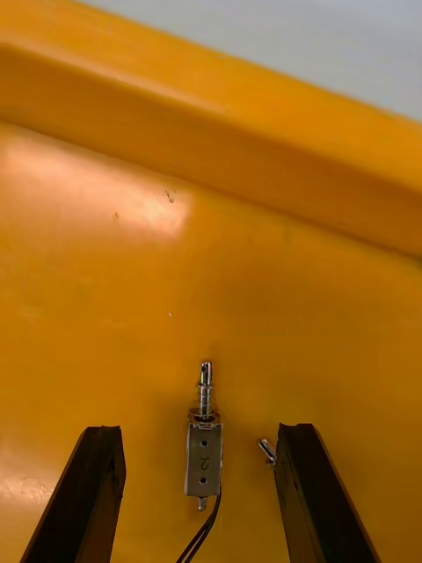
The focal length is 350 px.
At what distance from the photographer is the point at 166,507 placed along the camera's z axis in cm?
15.3

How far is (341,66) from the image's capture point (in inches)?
5.75

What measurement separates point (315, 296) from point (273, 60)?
0.103m

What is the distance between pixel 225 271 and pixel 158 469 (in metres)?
0.093

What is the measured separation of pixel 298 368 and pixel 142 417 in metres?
0.071

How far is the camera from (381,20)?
146mm

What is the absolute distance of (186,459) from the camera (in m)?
0.140

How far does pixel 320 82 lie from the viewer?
0.147 m

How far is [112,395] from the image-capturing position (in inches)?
5.90

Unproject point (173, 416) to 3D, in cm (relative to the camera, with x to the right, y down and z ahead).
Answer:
(-1.3, 6.3, 15.1)

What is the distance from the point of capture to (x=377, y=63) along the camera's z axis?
14.6 centimetres

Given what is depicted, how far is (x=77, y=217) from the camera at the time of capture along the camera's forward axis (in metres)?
0.146

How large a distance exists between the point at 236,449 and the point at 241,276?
0.251 ft

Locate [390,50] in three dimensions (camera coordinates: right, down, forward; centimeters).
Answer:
(8.1, -9.5, 14.6)

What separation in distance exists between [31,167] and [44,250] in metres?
0.035

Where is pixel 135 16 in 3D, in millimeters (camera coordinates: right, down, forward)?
(-28, -108, 144)

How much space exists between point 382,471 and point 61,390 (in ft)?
0.487

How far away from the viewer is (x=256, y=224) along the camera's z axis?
0.148 m
